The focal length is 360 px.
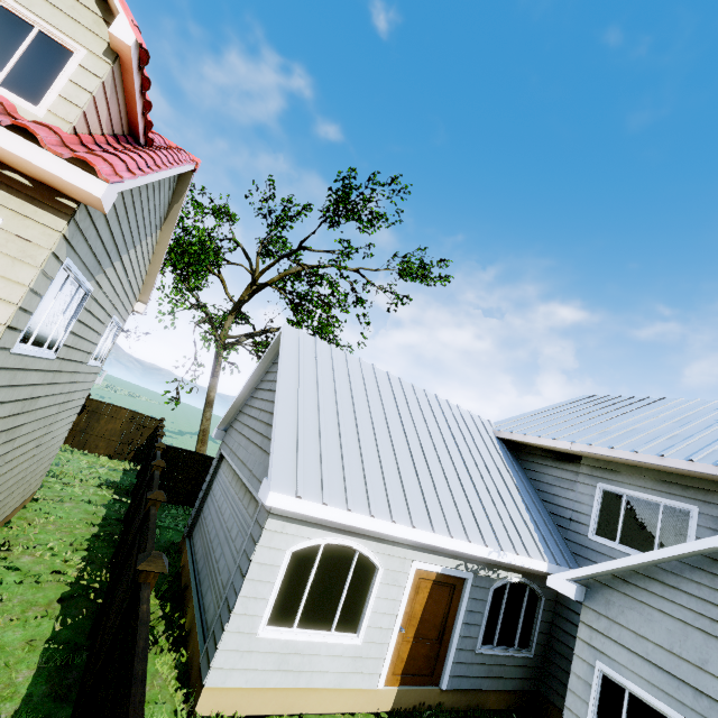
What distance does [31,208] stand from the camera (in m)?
4.24

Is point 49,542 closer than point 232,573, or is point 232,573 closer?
point 232,573

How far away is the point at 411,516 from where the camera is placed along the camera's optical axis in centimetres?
662

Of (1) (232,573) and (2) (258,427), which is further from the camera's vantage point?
(2) (258,427)

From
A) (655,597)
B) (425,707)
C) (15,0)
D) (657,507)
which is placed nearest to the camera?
(15,0)

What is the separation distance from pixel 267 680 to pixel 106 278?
7647 mm

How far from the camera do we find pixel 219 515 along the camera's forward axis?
8.55 meters

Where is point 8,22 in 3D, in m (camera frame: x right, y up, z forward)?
(-4.15, 3.98, 4.25)

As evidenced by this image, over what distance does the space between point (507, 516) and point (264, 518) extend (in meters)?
5.97

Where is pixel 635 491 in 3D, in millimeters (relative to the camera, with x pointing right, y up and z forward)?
(6578, -3162, 8539)

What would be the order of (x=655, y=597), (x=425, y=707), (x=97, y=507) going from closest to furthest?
(x=655, y=597), (x=425, y=707), (x=97, y=507)

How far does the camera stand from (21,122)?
12.5ft

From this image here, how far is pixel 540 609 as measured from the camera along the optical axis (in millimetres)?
8703

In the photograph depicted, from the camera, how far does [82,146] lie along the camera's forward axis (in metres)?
4.64

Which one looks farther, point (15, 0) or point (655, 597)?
point (655, 597)

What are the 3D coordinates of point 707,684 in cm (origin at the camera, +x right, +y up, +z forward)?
(446, -417, 459)

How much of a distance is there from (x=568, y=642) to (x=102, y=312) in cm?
1316

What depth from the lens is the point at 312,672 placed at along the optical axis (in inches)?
236

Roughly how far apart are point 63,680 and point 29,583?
2.64 metres

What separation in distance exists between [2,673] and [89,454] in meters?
14.0

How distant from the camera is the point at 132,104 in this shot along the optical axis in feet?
18.2

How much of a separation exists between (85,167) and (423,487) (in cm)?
1099

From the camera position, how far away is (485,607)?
789cm
